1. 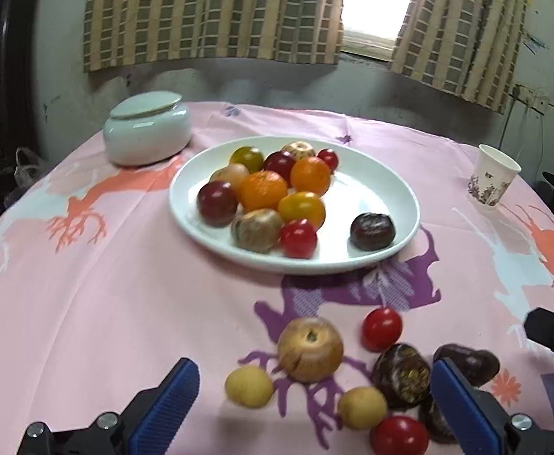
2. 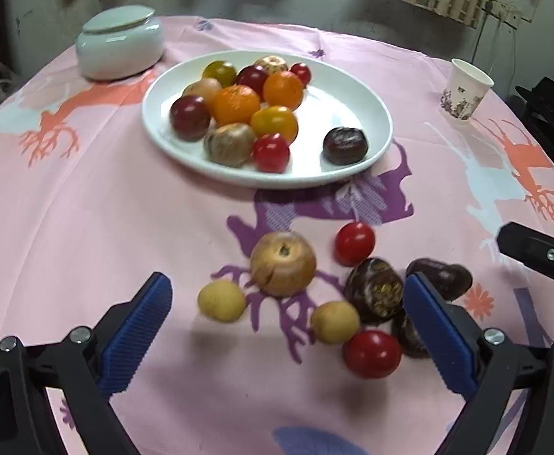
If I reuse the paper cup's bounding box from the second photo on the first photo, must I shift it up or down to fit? Down.
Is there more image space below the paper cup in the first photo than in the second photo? No.
